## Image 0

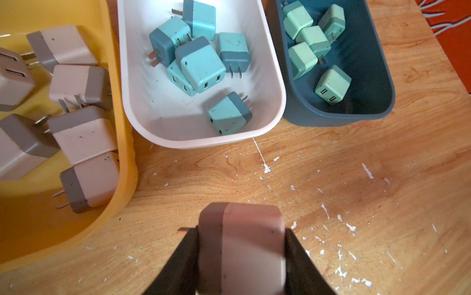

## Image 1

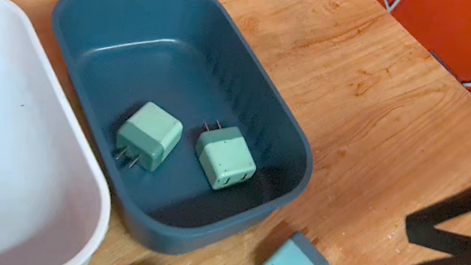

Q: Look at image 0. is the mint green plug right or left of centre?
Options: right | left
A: right
